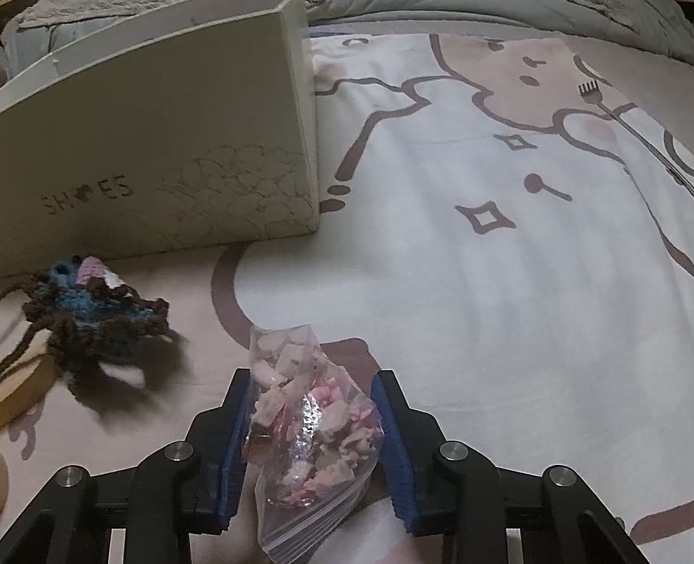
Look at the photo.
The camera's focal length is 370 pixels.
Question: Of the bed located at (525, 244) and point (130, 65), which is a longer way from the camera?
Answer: The bed located at (525, 244)

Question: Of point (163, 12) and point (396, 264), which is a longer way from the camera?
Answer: Point (163, 12)

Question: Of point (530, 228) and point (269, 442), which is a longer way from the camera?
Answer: Point (530, 228)

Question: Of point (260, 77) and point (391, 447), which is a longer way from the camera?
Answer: Point (260, 77)

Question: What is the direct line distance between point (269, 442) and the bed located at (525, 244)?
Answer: Around 155 mm

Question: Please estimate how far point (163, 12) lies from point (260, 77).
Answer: Around 284 mm

